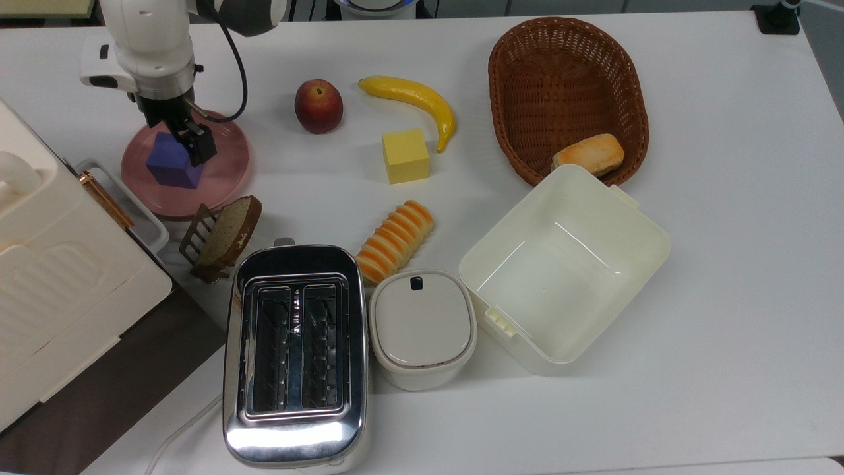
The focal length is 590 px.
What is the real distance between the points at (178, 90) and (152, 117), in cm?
7.4
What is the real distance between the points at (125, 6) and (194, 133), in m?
0.228
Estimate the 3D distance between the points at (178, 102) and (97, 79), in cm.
9.3
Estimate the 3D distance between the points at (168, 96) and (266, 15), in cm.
16.1
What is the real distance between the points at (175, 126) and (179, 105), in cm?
6.0
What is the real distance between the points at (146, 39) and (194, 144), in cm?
19.7
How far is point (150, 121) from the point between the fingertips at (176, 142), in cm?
4.7
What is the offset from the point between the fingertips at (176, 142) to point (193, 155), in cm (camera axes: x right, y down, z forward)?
4.5, 2.6, -5.0
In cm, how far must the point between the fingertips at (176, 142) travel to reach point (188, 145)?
7.4
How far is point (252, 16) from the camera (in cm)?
67.6
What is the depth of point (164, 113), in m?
0.765
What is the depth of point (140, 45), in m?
0.634
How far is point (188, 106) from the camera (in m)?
0.781
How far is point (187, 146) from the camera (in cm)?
83.5
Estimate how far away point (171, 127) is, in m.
0.810
